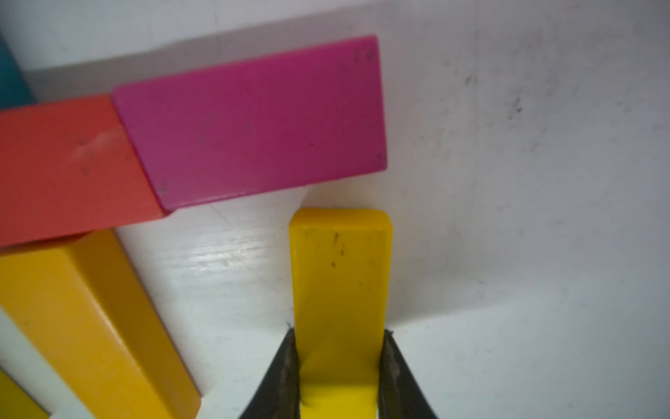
Relative to the end effector, the long orange-yellow block @ [91, 311] falls on the left.
From the wrist cam's viewpoint, getting the tool on the red block @ [65, 163] means going up.
For the flat magenta block @ [253, 119] versus the short yellow rectangular block @ [341, 267], the item nearer the tool tip is the short yellow rectangular block.
Per the wrist feed, pointing the jaws at the long orange-yellow block @ [91, 311] needs a move up.
The left-right offset of the red block @ [65, 163] with respect to the end effector is 63 mm left.
